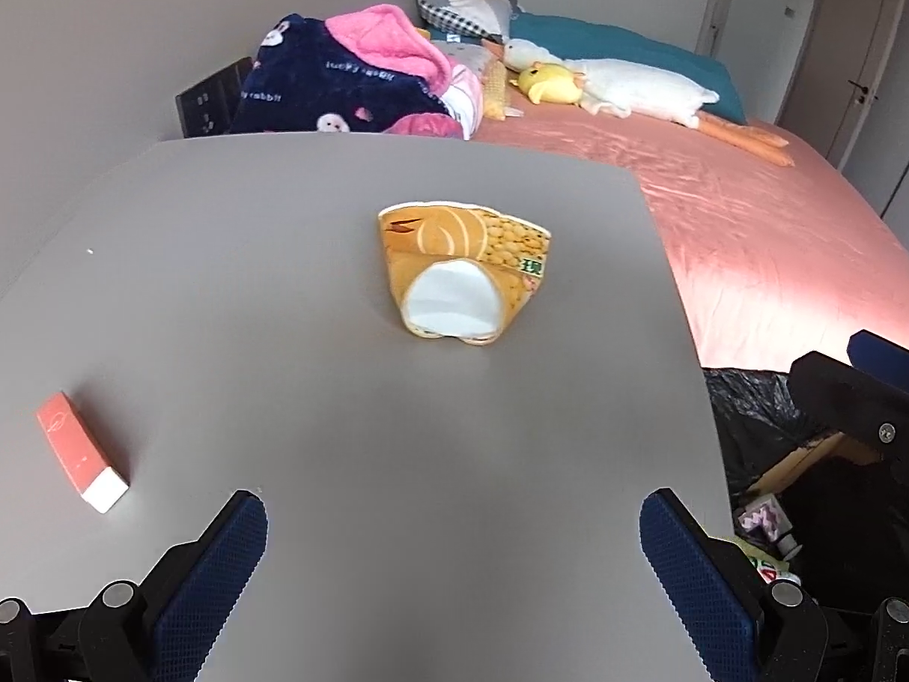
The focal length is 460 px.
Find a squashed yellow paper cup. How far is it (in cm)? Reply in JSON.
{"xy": [466, 274], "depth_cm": 18.9}
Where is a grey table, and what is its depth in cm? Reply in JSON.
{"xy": [303, 425], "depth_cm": 18.8}
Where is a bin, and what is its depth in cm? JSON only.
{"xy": [767, 411], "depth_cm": 35.1}
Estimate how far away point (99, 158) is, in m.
0.297
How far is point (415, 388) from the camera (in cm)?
20.4
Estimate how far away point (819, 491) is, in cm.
40.8
